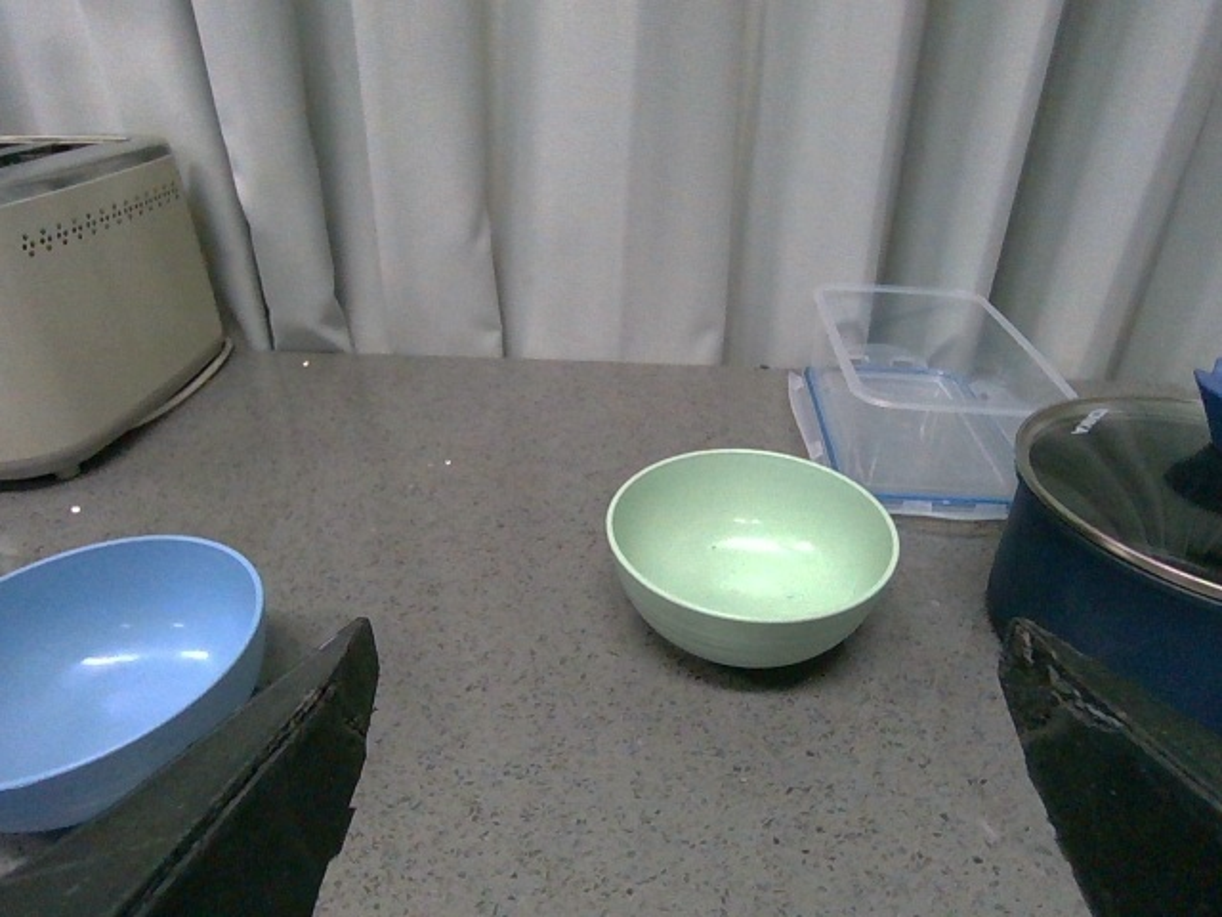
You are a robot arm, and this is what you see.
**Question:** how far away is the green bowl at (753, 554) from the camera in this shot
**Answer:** 16 inches

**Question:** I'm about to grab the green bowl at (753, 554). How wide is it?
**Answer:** 5 inches

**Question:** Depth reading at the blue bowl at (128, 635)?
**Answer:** 14 inches

